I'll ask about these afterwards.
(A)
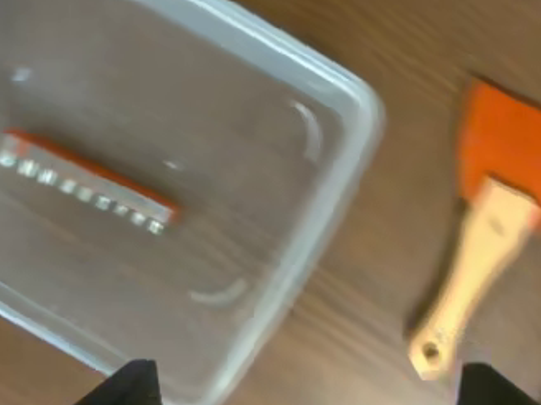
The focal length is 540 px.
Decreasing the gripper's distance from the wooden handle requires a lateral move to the right.
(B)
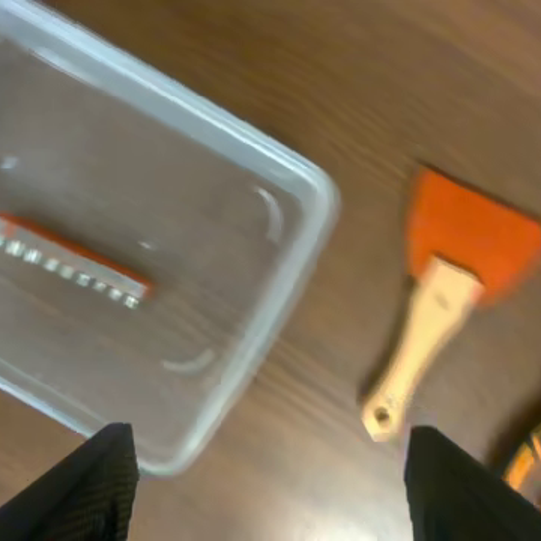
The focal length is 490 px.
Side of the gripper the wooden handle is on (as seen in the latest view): right
